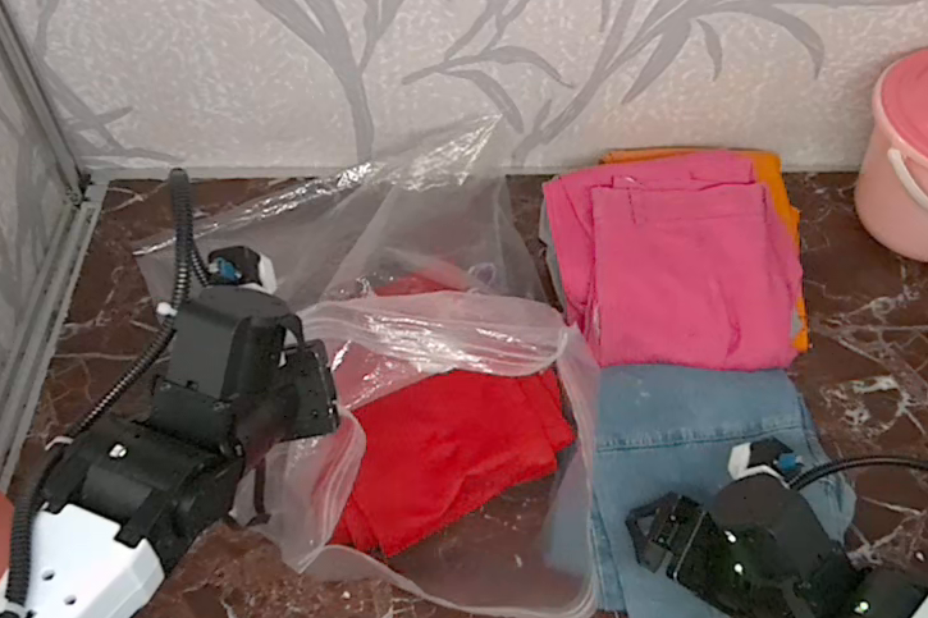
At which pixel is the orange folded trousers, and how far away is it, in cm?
(778, 195), 115.2 cm
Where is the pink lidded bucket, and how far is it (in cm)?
(927, 190), 102.3 cm
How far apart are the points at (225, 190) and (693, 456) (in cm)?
67.9
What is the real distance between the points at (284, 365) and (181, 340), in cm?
13.0
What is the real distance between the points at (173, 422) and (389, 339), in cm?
22.4
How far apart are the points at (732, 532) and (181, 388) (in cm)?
39.5
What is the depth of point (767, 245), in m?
1.04
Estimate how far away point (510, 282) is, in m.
1.06
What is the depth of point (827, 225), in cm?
119.1
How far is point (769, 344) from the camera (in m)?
0.99
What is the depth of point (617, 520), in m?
0.88
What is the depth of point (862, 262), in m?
1.15
